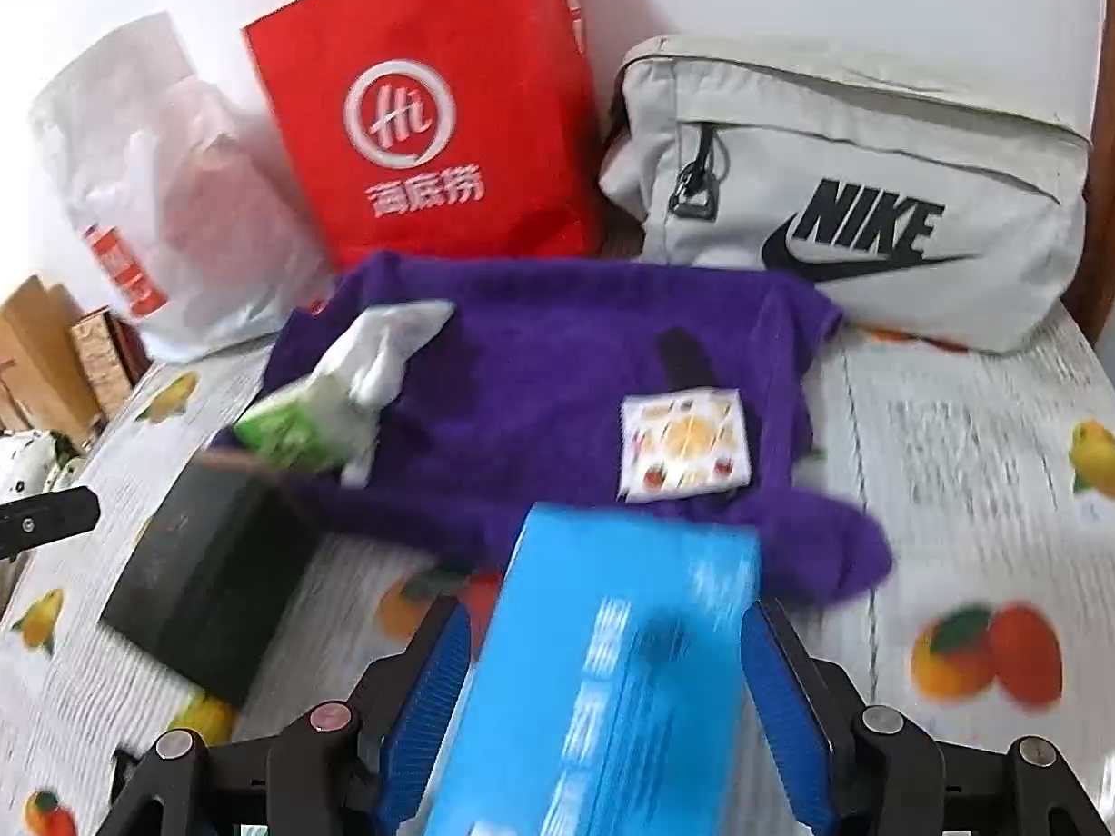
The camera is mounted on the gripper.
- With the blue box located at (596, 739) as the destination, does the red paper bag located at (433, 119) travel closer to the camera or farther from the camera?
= closer
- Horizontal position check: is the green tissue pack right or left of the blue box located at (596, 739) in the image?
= left
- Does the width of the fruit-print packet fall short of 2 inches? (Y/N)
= N
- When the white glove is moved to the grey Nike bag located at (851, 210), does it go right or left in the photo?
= right
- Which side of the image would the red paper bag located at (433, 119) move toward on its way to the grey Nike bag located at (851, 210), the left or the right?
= right
